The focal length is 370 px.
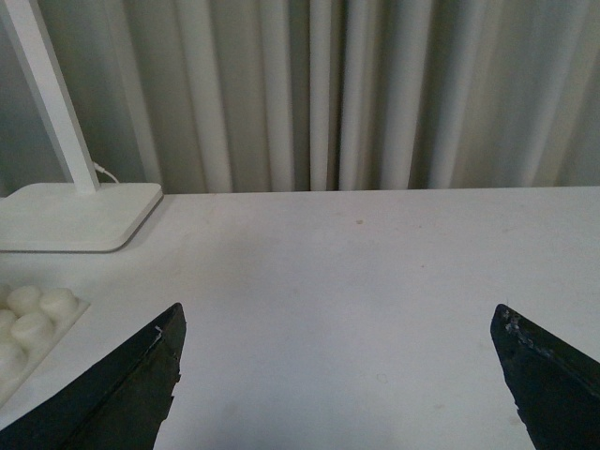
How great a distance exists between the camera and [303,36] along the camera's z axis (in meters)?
0.503

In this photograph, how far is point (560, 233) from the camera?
47.0 centimetres

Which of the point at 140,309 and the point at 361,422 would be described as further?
the point at 140,309

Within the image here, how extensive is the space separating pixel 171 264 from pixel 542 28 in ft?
1.860

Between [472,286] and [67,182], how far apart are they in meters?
0.601

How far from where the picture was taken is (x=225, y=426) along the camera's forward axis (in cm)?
25.3

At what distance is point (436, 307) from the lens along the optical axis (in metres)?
0.353

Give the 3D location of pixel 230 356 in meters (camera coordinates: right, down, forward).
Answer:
(-0.058, 0.105, 0.306)

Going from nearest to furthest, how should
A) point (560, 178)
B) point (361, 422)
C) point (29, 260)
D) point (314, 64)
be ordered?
point (361, 422)
point (29, 260)
point (314, 64)
point (560, 178)

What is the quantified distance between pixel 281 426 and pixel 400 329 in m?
0.135

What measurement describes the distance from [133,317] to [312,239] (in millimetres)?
220

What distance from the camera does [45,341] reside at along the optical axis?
315 mm

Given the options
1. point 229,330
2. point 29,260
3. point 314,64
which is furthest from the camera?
point 314,64

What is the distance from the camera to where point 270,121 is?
22.17 inches

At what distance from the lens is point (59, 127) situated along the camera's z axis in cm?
48.7

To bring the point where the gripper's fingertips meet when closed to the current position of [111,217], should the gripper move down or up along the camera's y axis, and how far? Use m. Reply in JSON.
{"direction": "up", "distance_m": 0.039}

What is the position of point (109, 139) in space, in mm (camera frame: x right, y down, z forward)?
(-305, -144, 592)

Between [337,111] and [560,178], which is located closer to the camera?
[337,111]

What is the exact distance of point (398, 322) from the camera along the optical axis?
0.337 metres

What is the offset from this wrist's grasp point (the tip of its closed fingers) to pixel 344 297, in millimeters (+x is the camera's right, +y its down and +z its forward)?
(36, 45, 269)

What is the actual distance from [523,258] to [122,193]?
20.88 inches

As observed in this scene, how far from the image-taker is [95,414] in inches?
2.46

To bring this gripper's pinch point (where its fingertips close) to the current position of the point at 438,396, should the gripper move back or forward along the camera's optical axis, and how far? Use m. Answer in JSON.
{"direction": "forward", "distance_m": 0.169}

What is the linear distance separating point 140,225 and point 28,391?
0.857 ft

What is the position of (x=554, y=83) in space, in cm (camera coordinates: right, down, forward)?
(34.8, -20.0, 50.6)

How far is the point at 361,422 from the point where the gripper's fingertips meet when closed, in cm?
19.1

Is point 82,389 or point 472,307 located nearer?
point 82,389
